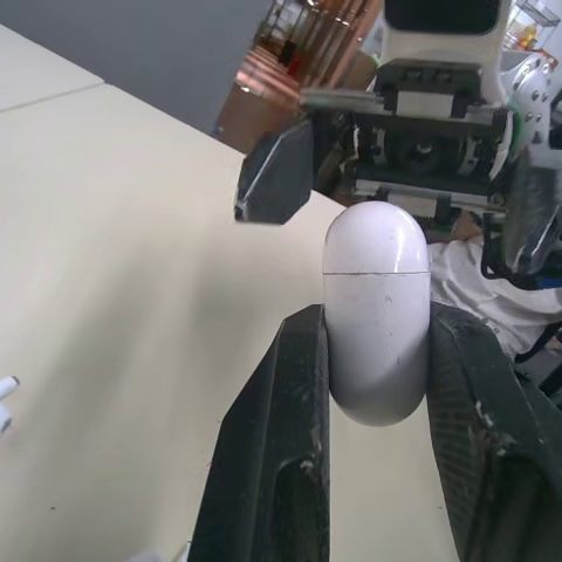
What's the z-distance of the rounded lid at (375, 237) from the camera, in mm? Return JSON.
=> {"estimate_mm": 85}
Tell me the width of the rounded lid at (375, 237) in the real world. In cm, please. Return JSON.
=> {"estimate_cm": 1.9}
